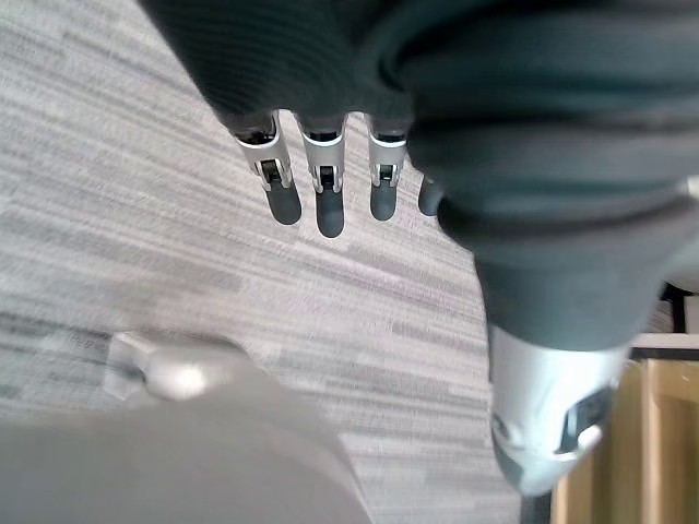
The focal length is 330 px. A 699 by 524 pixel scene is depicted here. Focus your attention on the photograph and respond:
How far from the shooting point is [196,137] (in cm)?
53.0

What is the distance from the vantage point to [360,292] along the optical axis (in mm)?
665

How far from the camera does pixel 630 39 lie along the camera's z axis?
0.110 ft

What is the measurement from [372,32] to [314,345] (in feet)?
1.900

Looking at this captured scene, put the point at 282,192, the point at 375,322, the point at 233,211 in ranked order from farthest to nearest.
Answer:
the point at 375,322 → the point at 233,211 → the point at 282,192

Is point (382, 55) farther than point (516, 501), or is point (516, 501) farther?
point (516, 501)

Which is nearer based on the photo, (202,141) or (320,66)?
(320,66)

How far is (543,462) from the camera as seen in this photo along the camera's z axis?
0.061 m

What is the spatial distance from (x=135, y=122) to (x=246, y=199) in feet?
0.606

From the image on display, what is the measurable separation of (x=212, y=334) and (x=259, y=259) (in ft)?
0.465

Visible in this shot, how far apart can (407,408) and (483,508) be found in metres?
0.335

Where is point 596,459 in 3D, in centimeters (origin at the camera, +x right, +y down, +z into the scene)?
(50.8, 39.9, 69.4)

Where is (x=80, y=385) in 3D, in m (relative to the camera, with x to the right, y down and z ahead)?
(-0.355, 0.146, 0.418)

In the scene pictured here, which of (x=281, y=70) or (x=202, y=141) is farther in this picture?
(x=202, y=141)

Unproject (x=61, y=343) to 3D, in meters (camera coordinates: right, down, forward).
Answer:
(-0.376, 0.091, 0.415)

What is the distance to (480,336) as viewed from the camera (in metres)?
0.836

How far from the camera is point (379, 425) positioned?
0.653 meters

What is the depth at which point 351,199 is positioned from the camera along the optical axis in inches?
26.65

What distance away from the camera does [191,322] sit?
49.3cm

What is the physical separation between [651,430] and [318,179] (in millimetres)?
818

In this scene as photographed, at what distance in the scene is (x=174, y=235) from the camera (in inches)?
19.57

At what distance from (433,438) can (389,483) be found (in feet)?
0.442

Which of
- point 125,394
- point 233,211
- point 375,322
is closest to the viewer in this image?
point 125,394
